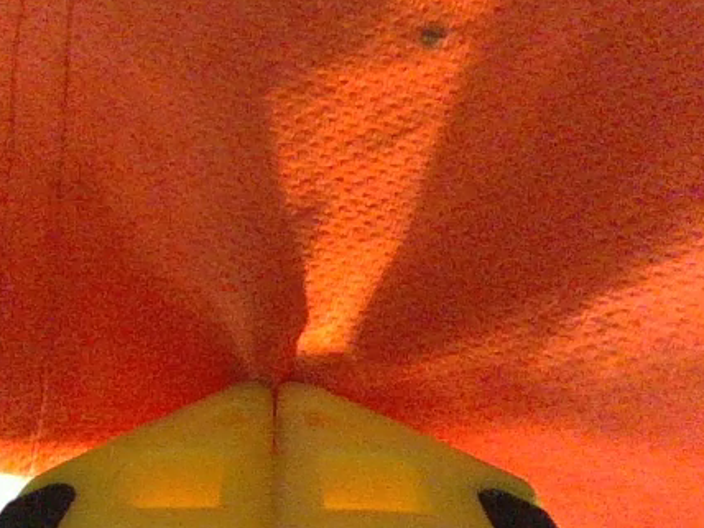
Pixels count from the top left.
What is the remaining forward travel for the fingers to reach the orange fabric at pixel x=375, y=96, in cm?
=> 0.8
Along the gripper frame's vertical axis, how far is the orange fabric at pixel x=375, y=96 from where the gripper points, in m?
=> 0.047 up
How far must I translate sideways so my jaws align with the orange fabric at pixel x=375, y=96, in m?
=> 0.012 to the right
